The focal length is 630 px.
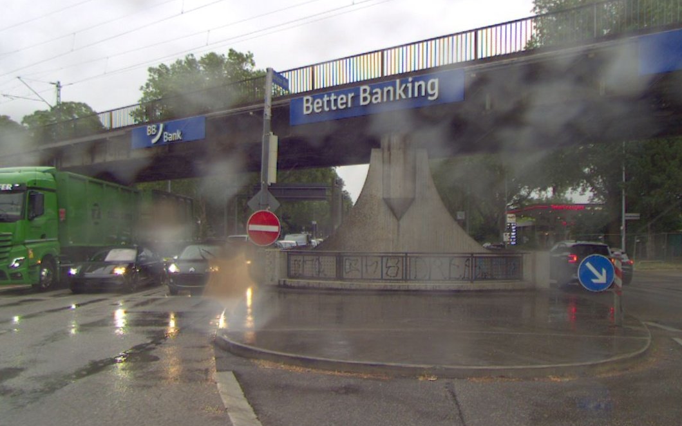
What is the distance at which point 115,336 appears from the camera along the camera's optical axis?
9.97 meters

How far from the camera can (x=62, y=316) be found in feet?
39.9

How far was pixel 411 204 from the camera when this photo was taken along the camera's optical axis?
20.8 meters

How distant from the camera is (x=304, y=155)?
10.9 meters

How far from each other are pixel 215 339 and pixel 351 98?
39.5ft

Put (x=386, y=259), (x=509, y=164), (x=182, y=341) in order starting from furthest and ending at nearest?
(x=509, y=164) > (x=386, y=259) > (x=182, y=341)

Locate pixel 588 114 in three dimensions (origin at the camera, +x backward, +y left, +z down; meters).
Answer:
(-21.01, -7.99, -3.05)

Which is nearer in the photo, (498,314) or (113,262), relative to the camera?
(498,314)

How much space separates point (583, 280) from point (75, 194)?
57.1 feet

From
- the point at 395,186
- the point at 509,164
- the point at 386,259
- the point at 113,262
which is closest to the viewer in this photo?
the point at 386,259

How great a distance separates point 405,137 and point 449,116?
13.2 ft

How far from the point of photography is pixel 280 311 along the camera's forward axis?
10790 millimetres

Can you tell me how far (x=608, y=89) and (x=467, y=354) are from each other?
9.43 m

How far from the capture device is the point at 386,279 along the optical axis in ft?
54.9

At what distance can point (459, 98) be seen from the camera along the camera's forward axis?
19870 mm

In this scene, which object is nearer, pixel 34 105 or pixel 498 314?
pixel 498 314

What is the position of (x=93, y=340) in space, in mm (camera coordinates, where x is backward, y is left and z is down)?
(-9601, 3845, 1894)

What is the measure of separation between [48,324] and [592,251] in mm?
9600

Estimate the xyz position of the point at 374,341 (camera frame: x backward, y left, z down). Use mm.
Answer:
(-10713, -554, 2093)

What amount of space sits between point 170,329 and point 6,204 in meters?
13.4

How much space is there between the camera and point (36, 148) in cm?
3392

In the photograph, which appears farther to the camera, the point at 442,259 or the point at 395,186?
the point at 395,186

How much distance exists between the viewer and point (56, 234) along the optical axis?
20886 mm
